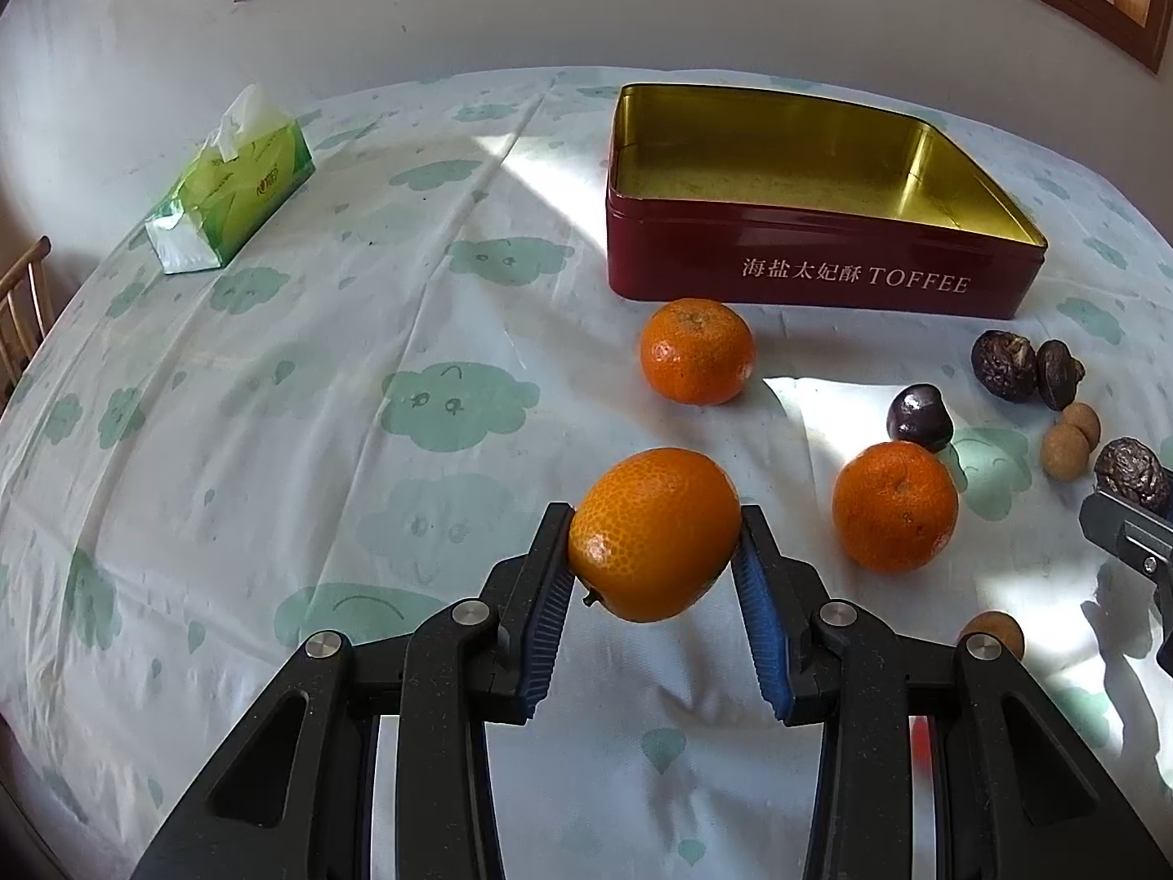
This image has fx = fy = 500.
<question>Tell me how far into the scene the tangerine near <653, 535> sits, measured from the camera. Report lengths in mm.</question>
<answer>roughly 96 mm</answer>
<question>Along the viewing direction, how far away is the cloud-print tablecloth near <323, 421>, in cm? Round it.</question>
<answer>roughly 18 cm</answer>
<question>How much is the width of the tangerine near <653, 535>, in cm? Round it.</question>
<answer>roughly 4 cm</answer>
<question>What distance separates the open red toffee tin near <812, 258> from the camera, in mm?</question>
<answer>roughly 204 mm</answer>
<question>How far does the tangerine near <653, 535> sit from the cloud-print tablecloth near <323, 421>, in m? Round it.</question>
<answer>roughly 0.16 m</answer>
